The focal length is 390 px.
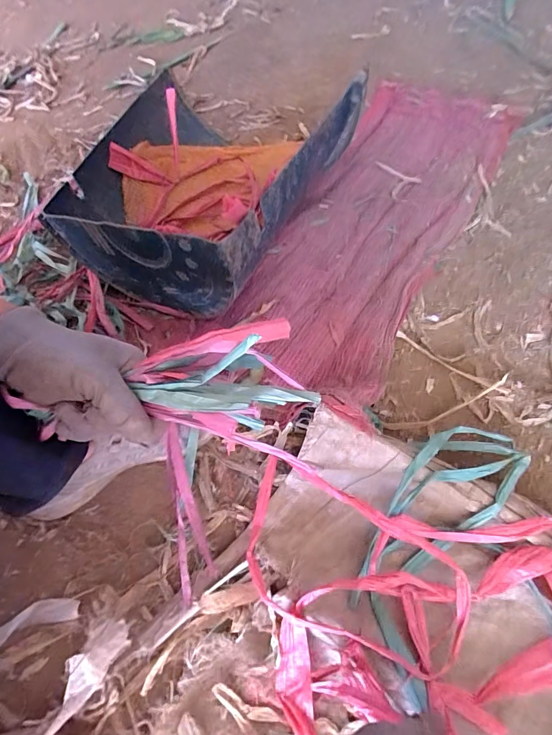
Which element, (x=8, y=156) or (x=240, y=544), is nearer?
(x=240, y=544)

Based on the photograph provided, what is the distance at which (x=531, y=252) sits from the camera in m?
0.570

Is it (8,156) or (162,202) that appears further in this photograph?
(8,156)

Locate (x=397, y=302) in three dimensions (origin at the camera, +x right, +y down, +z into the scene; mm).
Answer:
(164, -89, 530)

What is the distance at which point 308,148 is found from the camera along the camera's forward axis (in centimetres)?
47.0

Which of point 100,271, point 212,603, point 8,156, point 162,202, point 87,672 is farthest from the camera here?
point 8,156

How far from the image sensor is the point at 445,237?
1.933ft

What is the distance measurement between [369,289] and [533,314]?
0.217 m

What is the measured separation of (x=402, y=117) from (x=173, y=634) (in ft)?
2.943

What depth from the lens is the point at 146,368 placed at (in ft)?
0.984

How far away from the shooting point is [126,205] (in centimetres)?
59.6

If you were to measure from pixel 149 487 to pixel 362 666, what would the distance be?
0.880ft

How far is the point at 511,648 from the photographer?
13.49 inches

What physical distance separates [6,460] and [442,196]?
2.265ft

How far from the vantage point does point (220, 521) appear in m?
0.412

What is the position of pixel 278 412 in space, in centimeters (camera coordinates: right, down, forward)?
(0.3, 5.3, 45.9)

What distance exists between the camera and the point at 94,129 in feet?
2.945

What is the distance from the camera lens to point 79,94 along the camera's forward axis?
3.276 feet

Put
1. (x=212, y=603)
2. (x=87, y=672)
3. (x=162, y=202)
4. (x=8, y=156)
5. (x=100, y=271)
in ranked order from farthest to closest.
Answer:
(x=8, y=156) > (x=162, y=202) > (x=100, y=271) > (x=212, y=603) > (x=87, y=672)

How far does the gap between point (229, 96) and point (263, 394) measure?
37.55 inches

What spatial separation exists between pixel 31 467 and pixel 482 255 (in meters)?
0.615

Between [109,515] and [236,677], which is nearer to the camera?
[236,677]

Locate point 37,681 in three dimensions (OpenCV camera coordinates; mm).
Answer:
(-220, 290, 360)
